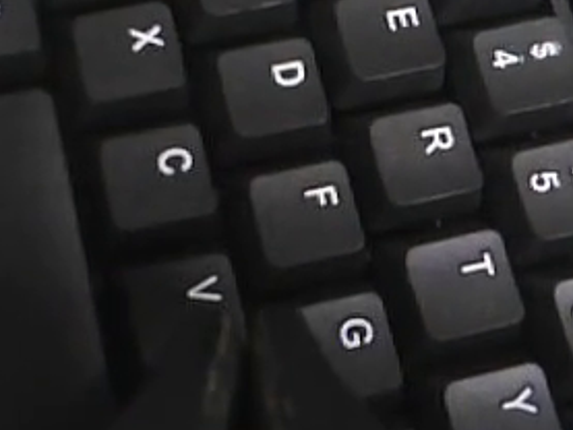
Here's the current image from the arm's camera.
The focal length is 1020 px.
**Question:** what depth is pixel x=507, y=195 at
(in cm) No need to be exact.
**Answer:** The camera is 15 cm from pixel x=507, y=195.

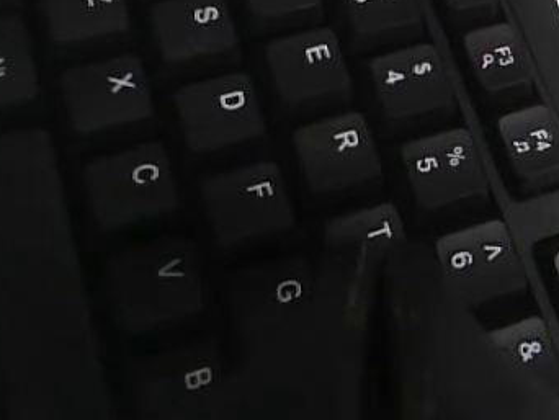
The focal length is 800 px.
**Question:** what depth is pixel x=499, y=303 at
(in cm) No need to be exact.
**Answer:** The camera is 15 cm from pixel x=499, y=303.

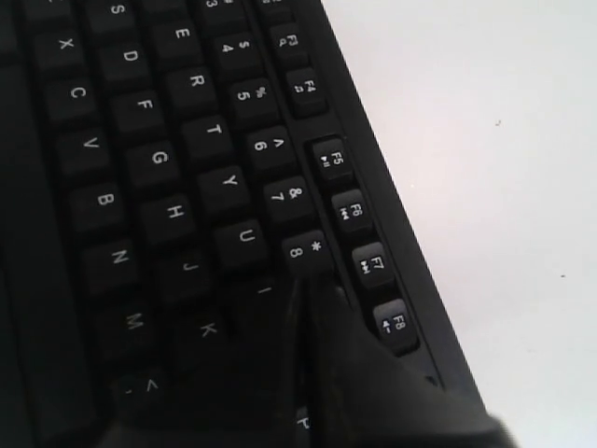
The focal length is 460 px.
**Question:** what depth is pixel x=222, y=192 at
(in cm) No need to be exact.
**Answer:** The camera is 15 cm from pixel x=222, y=192.

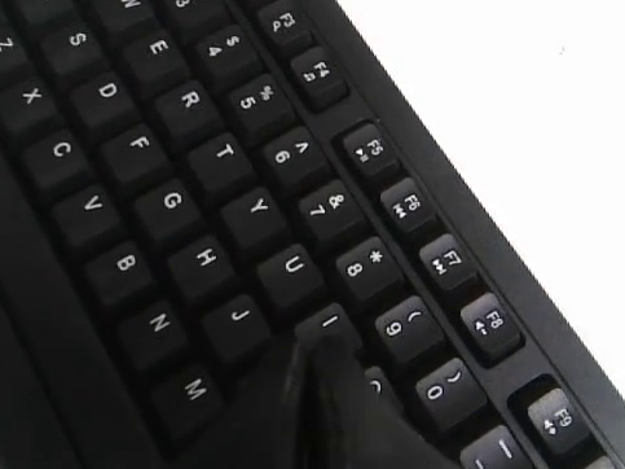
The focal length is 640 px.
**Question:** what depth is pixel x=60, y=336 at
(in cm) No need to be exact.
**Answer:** The camera is 16 cm from pixel x=60, y=336.

